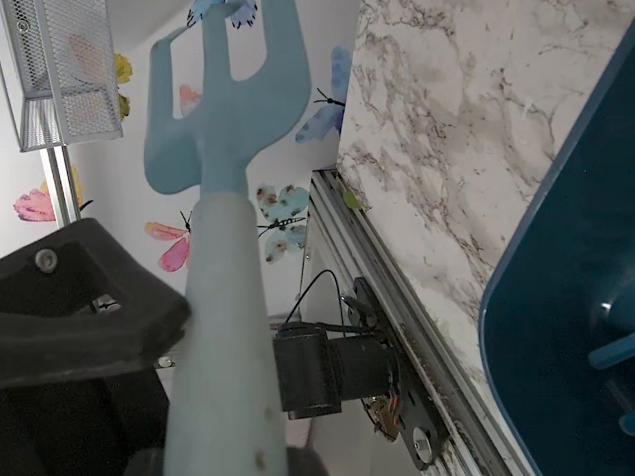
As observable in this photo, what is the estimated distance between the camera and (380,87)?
508 mm

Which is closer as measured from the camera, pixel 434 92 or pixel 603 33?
pixel 603 33

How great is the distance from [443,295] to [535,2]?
228mm

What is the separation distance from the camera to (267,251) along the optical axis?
0.81 meters

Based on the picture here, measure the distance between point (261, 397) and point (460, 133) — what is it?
350 millimetres

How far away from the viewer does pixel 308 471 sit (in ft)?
0.29

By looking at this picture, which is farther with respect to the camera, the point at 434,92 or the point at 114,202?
the point at 114,202

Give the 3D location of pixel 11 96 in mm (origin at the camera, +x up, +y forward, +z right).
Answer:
(176, 530, -403)

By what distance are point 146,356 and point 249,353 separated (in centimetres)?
2.2

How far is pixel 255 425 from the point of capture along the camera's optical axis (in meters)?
0.08

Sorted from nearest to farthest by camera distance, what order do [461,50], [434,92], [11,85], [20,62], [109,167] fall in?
[461,50], [434,92], [20,62], [11,85], [109,167]

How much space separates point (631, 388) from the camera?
27.8cm

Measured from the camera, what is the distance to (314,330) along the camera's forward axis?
1.673 ft

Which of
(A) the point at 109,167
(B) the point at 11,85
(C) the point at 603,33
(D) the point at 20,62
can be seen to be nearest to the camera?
(C) the point at 603,33

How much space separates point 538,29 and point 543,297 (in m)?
0.15

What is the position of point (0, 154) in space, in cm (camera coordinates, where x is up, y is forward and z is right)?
(11.0, 56.8, -44.8)

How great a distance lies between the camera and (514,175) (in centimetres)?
35.0

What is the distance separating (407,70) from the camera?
458 mm

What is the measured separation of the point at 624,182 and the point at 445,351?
0.25 m

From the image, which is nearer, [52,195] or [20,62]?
[20,62]

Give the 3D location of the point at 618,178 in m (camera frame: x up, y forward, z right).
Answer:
(0.025, 0.237, 0.128)

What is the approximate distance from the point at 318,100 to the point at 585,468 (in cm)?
51.9

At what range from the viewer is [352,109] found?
1.913 ft
